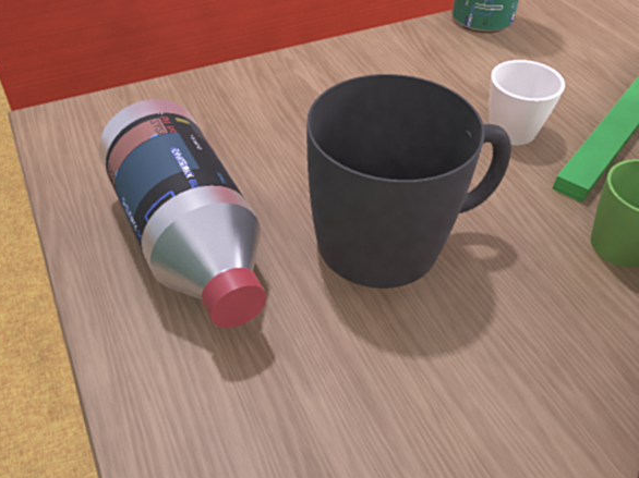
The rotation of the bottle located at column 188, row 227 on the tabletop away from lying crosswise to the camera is 62 degrees.
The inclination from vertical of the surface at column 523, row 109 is 8 degrees.
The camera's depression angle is 46 degrees.
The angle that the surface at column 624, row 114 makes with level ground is 0 degrees.
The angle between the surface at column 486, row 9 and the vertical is 0 degrees.
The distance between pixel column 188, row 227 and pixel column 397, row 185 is 104 mm.
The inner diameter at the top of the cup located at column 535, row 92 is 43 mm.
